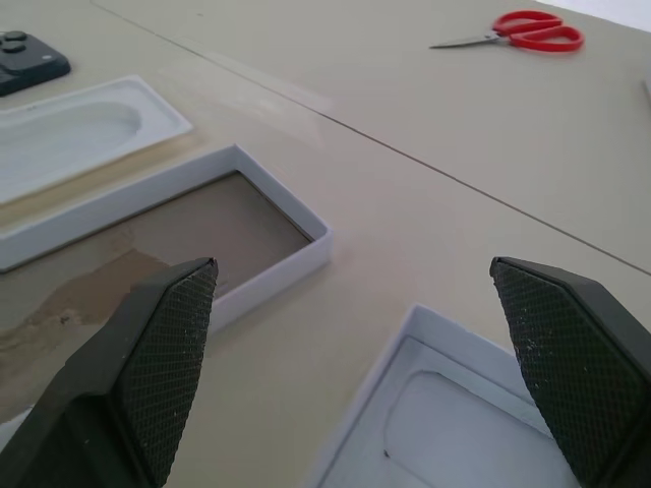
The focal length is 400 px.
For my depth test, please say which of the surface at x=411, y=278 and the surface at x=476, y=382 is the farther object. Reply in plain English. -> It would be the surface at x=411, y=278.
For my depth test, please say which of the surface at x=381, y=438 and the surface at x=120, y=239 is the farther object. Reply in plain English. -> It would be the surface at x=120, y=239.
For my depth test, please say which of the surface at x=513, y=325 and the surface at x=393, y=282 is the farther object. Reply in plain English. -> It would be the surface at x=393, y=282.
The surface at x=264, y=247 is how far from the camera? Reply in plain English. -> Maybe 21.8 cm.
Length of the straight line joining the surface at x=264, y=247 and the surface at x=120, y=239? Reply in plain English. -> The distance is about 7.9 cm.
